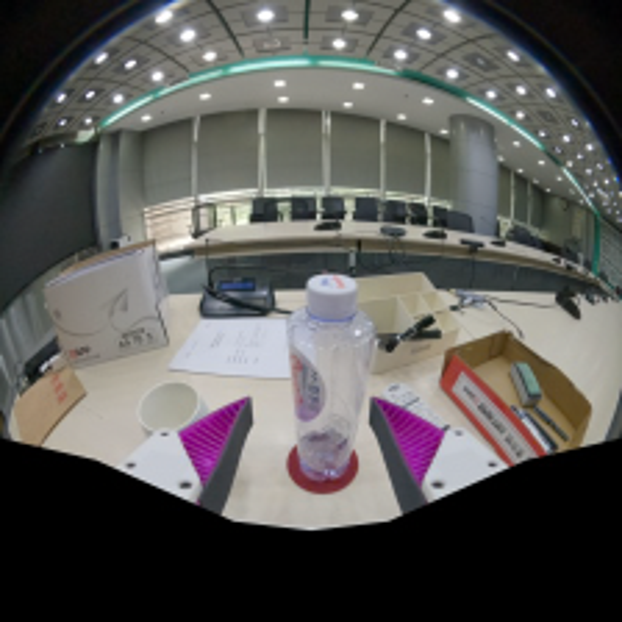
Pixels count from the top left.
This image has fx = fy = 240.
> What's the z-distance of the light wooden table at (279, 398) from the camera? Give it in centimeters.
I'd say 37cm.
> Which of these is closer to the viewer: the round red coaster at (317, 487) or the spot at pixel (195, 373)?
The round red coaster at (317, 487), I think.
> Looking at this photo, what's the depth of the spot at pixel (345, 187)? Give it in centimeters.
479cm, roughly.
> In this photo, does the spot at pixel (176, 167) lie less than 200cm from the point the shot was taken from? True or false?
False
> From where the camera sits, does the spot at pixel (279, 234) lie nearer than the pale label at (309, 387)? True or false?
False
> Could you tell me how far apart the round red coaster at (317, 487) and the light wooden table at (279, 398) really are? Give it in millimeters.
Looks like 165mm.
